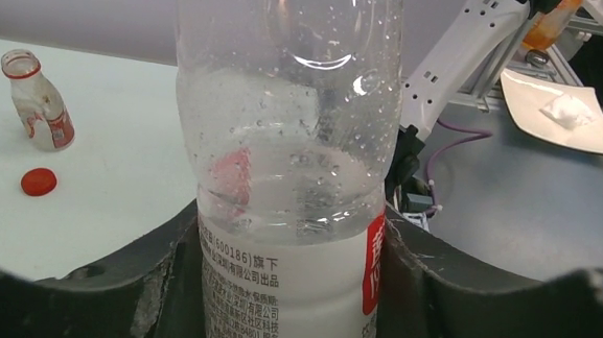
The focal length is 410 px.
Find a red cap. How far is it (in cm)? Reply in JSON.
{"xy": [38, 182], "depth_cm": 53.1}
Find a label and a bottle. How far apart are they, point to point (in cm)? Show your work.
Label: pixel (291, 331), depth ≈ 9.6 cm
Bottle: pixel (38, 101), depth ≈ 52.2 cm
Gap across the image ≈ 34.8 cm
Depth gap = 52.2 - 9.6 = 42.6 cm
Distance = √(gap across the image² + depth gap²) = √(34.8² + 42.6²) = 55.0 cm
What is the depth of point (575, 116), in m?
0.800
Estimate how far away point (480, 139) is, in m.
0.748
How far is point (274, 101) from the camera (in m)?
0.091
